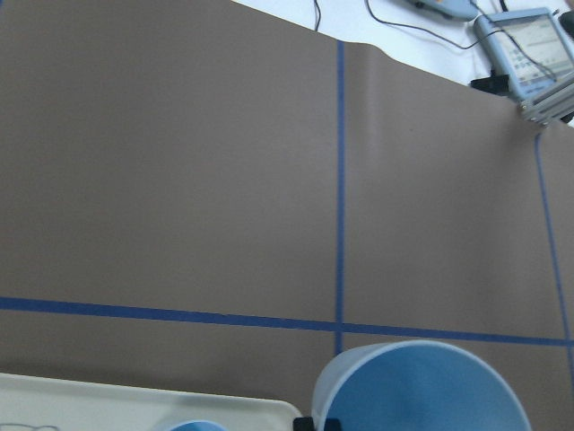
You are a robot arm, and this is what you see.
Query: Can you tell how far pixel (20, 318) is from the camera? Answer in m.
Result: 0.345 m from the camera.
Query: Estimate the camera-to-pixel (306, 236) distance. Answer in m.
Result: Estimated at 0.482 m.
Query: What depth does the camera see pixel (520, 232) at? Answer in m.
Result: 0.644 m or so.
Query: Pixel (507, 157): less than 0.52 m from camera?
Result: No
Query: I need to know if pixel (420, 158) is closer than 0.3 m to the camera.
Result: No
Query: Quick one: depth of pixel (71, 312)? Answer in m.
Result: 0.361 m or so.
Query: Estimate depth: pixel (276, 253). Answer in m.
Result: Maybe 0.460 m.
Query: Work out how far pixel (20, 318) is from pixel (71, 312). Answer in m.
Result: Best guess: 0.038 m.
